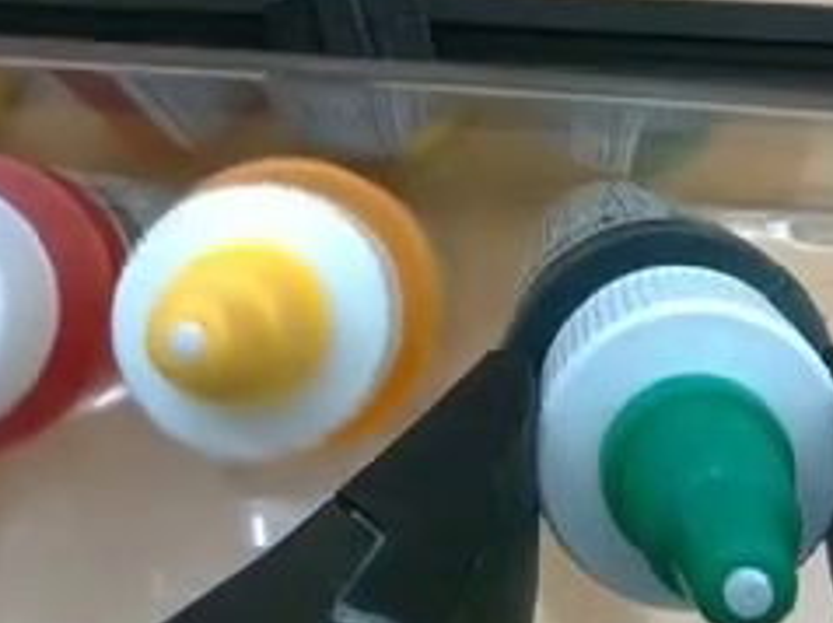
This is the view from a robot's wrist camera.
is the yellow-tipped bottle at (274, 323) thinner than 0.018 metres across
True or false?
false
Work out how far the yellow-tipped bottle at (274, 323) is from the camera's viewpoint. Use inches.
4.1 inches
